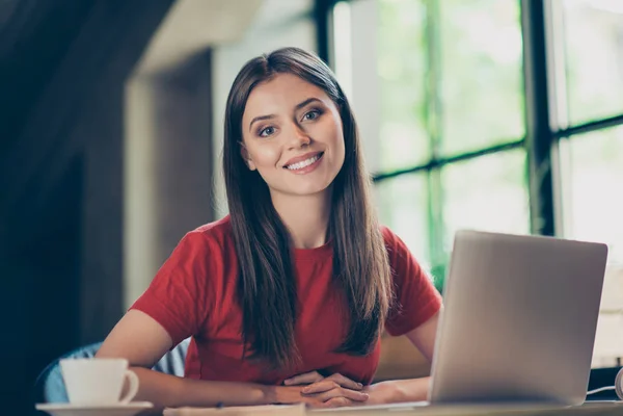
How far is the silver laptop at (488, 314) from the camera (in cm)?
181.2
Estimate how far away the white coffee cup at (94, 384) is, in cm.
159.4
